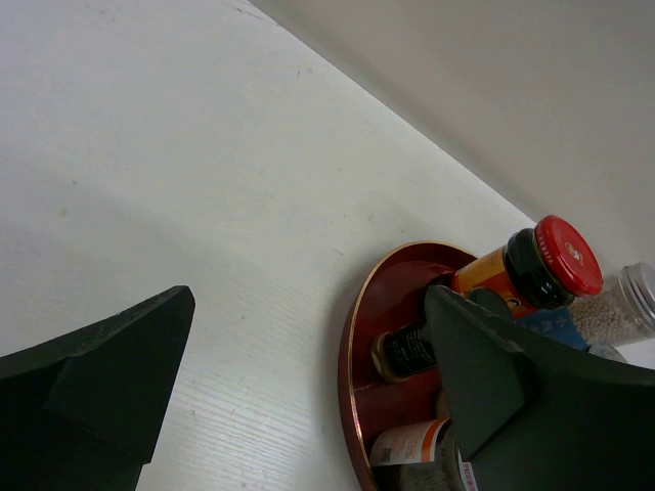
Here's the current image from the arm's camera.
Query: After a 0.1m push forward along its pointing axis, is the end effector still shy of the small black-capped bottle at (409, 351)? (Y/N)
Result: N
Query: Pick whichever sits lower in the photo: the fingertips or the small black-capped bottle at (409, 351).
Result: the small black-capped bottle at (409, 351)
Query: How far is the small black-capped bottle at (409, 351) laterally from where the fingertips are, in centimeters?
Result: right 6.9cm
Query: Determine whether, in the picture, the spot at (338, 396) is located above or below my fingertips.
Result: below
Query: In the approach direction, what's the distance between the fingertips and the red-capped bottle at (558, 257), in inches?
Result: 3.5in
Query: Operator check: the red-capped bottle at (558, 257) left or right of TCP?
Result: right
